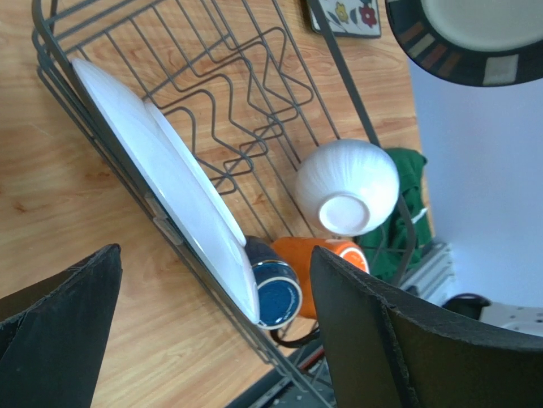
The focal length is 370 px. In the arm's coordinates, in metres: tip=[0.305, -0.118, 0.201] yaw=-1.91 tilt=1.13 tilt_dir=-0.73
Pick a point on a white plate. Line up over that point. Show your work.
White plate: pixel (172, 183)
Spot straight below the gripper: (194, 253)
Offset right in the image ≈ -0.010 m
Offset up in the image ≈ 0.031 m
Image right, in the arm's axes = (cos(yaw), sin(yaw)) = (cos(-1.91), sin(-1.91)) = (-0.333, -0.943)
Image up, in the arm's axes = (-sin(yaw), cos(yaw)) = (0.943, -0.333)
Move = offset right × image right + offset up × image up = -0.010 × (-0.333, -0.943) + 0.031 × (0.943, -0.333) = (0.033, -0.001) m
Target = tip + move = (0.305, -0.118) + (0.033, -0.001) = (0.338, -0.119) m
Length of the move = √(0.033² + (-0.001)²) = 0.033 m
Lined up already (within 0.02 m)? 0.033 ≥ 0.02, so no
